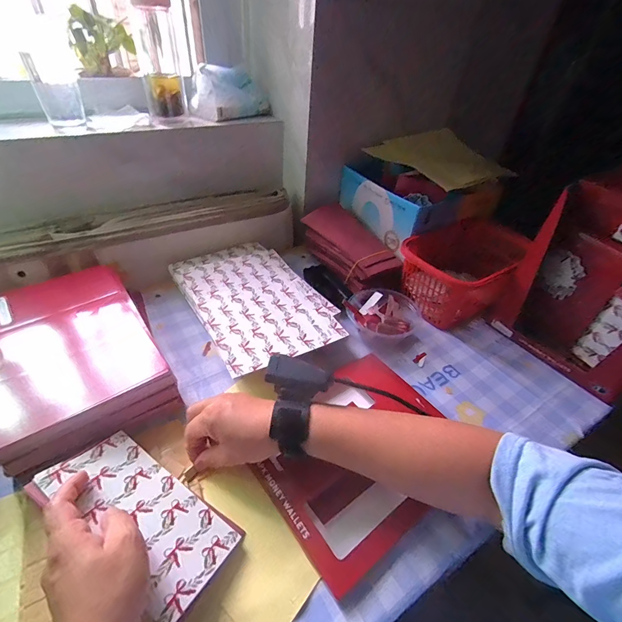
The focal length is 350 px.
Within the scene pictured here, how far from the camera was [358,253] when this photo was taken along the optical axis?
2.034ft

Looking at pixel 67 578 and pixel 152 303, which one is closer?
pixel 67 578

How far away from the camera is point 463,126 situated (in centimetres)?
93.2

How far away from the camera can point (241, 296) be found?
552 mm

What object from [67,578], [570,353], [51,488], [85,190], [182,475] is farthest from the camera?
[85,190]

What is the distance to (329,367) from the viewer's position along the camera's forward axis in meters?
0.528

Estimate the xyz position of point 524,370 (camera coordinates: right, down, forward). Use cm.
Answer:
(33.0, 9.2, 53.5)

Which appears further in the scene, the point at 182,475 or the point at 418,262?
the point at 418,262

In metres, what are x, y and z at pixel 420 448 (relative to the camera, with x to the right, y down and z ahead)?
(0.097, 0.122, 0.308)

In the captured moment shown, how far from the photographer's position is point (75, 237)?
0.527m

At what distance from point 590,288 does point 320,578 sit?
1.644 ft

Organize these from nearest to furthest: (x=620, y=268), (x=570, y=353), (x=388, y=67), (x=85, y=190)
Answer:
1. (x=620, y=268)
2. (x=570, y=353)
3. (x=85, y=190)
4. (x=388, y=67)

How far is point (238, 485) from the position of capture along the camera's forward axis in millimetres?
376

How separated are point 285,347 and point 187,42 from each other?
93.8cm

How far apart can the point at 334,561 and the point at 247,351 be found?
0.252m

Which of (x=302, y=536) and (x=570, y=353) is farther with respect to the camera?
(x=570, y=353)

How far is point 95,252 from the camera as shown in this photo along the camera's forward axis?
563 mm

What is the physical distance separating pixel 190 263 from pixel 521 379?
572mm

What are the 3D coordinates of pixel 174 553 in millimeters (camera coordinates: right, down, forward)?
(-119, 212, 303)

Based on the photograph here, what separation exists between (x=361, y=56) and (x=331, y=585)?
81.2 centimetres

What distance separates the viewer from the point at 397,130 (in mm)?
760

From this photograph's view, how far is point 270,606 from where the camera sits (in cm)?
30.1

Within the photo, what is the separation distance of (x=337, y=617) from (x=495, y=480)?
179 mm
